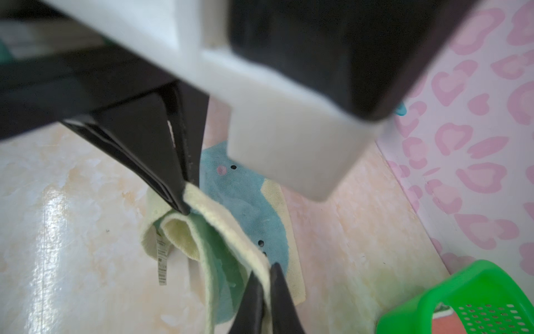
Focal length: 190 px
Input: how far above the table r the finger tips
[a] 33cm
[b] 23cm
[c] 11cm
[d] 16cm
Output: [d]
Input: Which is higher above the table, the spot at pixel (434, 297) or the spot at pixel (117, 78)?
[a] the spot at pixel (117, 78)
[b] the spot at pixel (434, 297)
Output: [a]
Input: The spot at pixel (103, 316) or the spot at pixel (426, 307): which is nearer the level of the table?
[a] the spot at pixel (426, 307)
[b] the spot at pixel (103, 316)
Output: [b]
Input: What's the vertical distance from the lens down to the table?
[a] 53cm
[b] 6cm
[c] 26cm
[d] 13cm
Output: [c]
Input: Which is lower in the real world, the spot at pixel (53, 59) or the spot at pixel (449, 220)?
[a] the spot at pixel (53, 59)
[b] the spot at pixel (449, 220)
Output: [b]
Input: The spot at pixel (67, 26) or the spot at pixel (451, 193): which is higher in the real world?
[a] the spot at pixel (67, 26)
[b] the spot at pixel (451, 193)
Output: [a]
